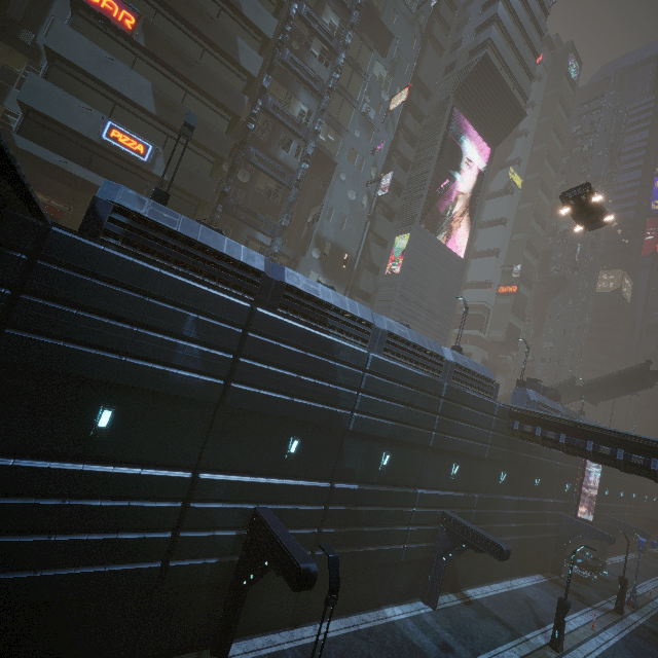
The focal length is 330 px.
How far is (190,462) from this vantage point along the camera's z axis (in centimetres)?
1107

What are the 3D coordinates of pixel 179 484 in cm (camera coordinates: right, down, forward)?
(-487, 507, 1070)

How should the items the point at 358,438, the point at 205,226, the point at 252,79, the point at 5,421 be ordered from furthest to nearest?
the point at 252,79 → the point at 358,438 → the point at 205,226 → the point at 5,421

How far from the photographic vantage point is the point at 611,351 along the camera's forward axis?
79.6 meters

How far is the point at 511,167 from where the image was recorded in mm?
58000

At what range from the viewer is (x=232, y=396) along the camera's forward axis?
11.6 metres

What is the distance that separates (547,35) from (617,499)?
263ft

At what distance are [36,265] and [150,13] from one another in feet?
60.6

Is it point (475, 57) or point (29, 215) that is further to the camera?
point (475, 57)

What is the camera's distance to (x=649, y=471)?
661 inches

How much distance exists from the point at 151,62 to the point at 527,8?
141ft

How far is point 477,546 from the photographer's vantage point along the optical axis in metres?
16.9

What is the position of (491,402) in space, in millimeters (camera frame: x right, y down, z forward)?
(10580, 4772, 21359)

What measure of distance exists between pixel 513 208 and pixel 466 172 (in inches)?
899

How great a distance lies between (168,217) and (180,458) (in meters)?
7.94

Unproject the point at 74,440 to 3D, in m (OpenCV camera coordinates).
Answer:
(-7.15, 3.14, 9.25)

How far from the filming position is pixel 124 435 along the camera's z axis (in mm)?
9938

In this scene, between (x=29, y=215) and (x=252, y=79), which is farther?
(x=252, y=79)

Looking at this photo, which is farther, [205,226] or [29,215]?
[205,226]

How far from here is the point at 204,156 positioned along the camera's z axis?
19.9 m

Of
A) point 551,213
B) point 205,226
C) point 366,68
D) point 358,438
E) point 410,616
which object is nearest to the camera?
point 205,226

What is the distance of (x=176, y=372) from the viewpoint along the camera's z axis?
10.5 metres

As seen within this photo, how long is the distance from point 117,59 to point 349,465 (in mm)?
23799
